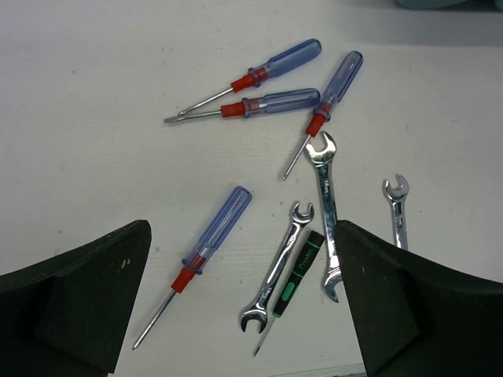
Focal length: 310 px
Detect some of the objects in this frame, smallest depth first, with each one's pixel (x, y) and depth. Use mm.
1. blue screwdriver: [214, 236]; 298 mm
2. blue screwdriver: [290, 100]; 310 mm
3. blue screwdriver: [306, 51]; 312 mm
4. black green screwdriver: [305, 258]; 316 mm
5. blue screwdriver: [335, 92]; 318 mm
6. silver wrench: [258, 310]; 319 mm
7. silver wrench: [321, 160]; 326 mm
8. silver wrench: [396, 196]; 344 mm

